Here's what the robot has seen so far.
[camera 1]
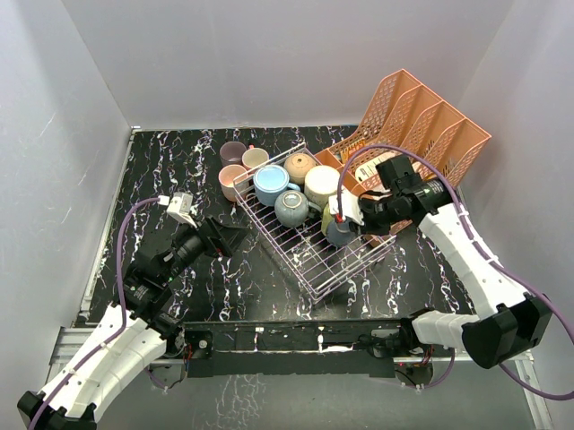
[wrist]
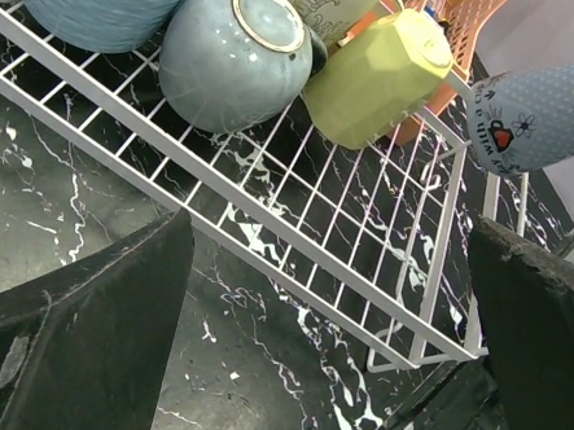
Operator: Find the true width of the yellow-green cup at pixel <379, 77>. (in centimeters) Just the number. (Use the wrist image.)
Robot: 7.7
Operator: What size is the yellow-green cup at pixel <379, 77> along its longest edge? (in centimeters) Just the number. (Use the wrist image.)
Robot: 12.8
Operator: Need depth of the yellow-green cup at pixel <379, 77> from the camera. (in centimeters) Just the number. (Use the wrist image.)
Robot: 38.1
